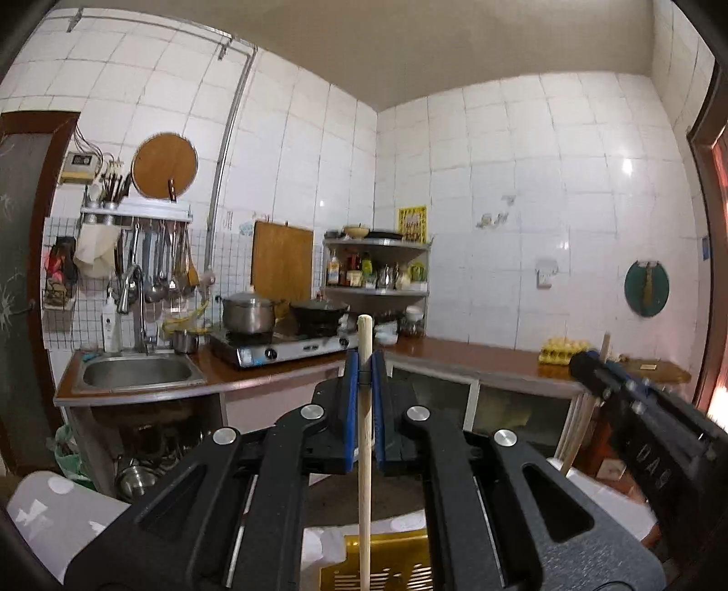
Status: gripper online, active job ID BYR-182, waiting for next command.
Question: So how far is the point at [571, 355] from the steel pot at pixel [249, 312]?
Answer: approx 60.4 inches

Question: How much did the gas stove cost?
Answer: The photo can't tell us the price of the stove.

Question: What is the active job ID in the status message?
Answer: BYR-182

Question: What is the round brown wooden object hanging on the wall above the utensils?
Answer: It looks like a round wooden cutting board.

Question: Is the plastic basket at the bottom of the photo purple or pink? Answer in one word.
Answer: Neither

